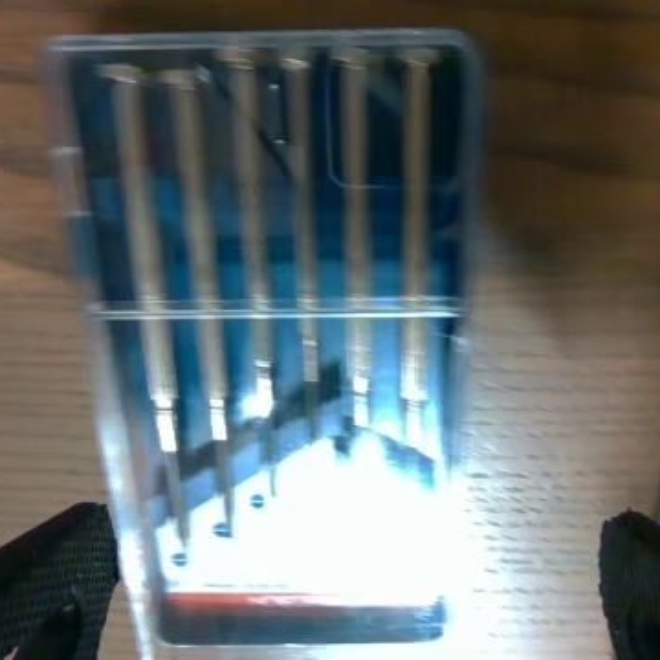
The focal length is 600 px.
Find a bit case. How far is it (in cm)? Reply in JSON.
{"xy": [268, 153], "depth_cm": 10.8}
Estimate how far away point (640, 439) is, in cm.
13.2
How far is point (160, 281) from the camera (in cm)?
11.6
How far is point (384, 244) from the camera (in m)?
0.113
